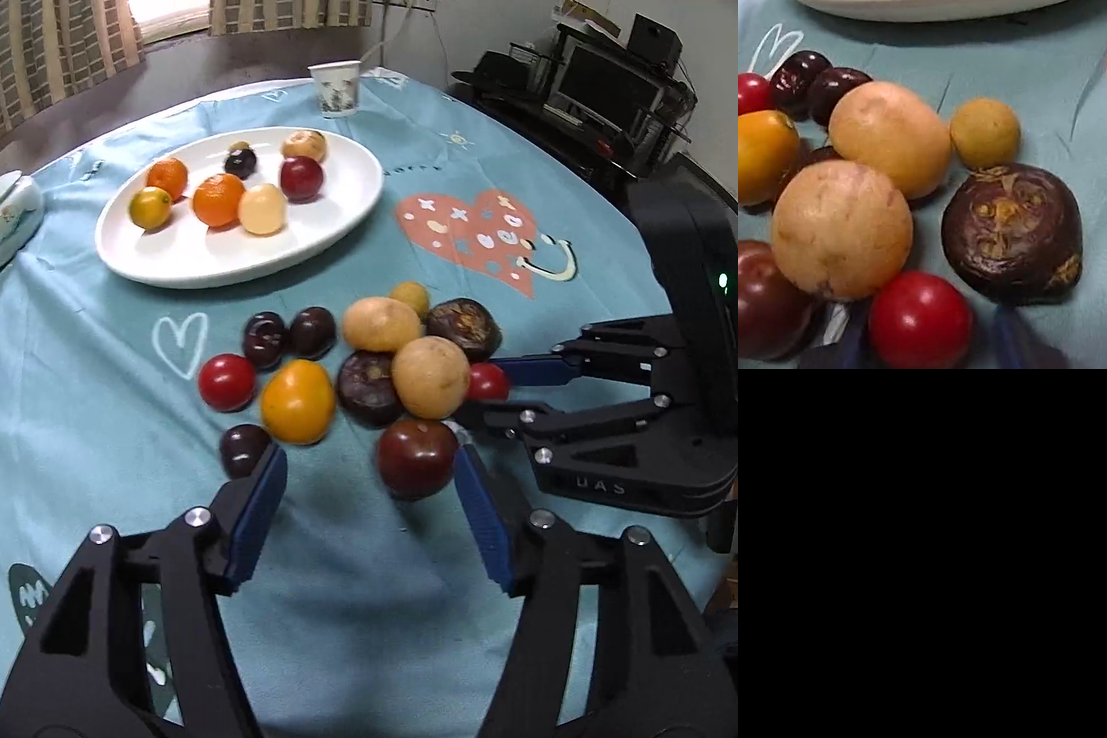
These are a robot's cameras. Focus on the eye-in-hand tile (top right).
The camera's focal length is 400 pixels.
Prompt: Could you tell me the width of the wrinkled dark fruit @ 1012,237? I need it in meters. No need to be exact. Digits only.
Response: 0.04

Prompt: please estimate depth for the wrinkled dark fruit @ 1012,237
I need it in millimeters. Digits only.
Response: 111

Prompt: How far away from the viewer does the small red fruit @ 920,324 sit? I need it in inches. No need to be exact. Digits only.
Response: 4

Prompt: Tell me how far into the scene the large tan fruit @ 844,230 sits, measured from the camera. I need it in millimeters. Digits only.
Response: 101

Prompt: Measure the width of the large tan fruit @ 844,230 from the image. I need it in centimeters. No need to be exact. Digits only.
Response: 4

